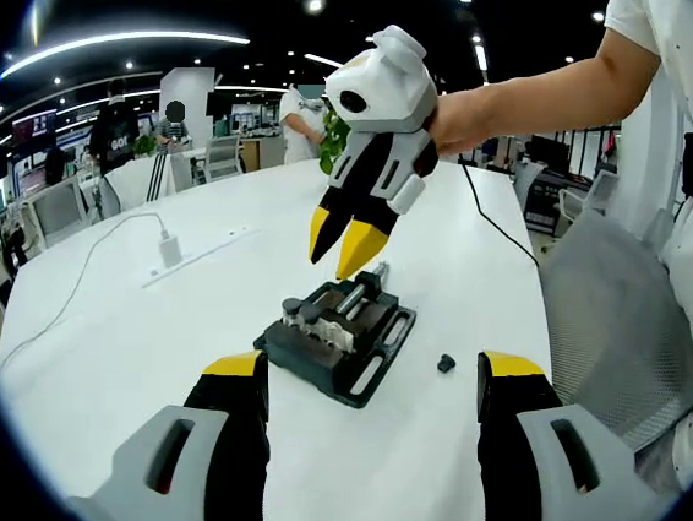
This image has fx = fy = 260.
### is point (148, 299) nearer to camera compared to point (225, 147)
yes

### From the camera, how far is point (546, 98)? Answer in m. Number only.
0.153

### closer one? point (484, 281) / point (353, 267)
point (353, 267)

### Calculate the distance from point (484, 281) to point (546, 98). Answer in m. Number only.
0.311

### How far off is point (225, 147) from point (397, 345)? Answer in m. Number only.
3.099

### Which is nearer to us in this shot, point (397, 345) or point (269, 110)?
point (397, 345)

### What is the direct line distance between point (269, 110) and point (353, 267)? Answer in m. Number only.
6.322

